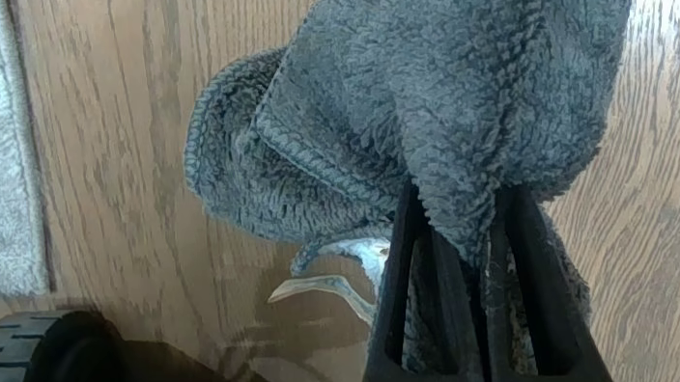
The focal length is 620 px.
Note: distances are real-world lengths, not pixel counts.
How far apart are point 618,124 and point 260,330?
33.8cm

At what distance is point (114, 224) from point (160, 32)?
165 mm

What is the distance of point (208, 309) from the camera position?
1.796 feet

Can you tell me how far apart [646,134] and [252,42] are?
0.29 metres

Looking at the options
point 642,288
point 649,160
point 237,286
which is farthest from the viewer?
point 237,286

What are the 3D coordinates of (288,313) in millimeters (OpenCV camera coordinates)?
(-43, 103, 537)

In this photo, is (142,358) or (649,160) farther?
(142,358)

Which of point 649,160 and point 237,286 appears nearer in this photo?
point 649,160

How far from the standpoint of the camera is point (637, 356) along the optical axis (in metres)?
0.51

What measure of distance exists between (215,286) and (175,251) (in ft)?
0.15

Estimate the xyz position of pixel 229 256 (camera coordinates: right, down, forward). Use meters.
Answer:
(-0.089, 0.053, 0.524)

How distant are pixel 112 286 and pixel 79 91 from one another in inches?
6.62

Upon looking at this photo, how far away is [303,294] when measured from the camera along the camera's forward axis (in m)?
0.53

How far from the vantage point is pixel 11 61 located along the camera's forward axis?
0.48 metres

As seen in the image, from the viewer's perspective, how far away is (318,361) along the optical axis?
553 millimetres

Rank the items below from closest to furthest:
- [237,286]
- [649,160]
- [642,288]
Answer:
[649,160]
[642,288]
[237,286]

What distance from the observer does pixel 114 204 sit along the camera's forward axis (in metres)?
0.52

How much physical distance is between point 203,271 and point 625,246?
0.34m

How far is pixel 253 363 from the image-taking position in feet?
1.85

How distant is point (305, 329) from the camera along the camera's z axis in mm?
541

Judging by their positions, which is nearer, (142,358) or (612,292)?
(612,292)

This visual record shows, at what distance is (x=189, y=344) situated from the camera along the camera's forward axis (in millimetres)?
567

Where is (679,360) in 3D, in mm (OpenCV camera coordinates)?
(291, 146, 503)
